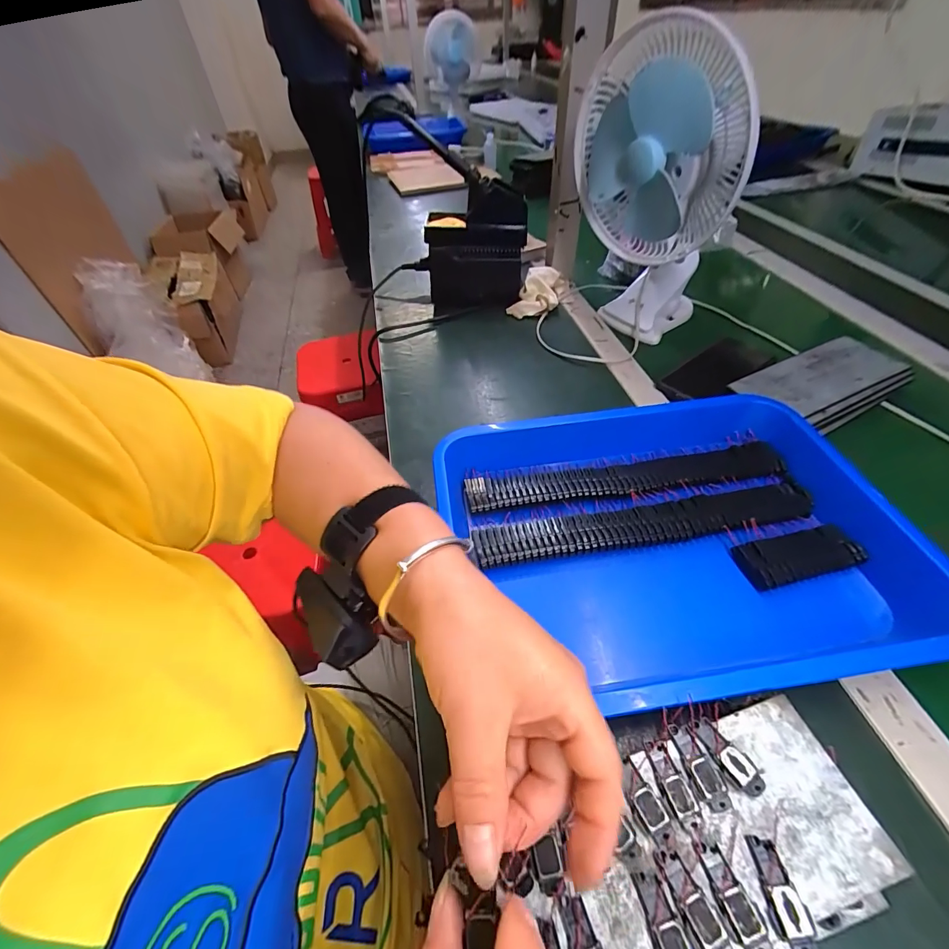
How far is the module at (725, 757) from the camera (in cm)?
22.6
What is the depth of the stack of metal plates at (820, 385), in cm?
48.2
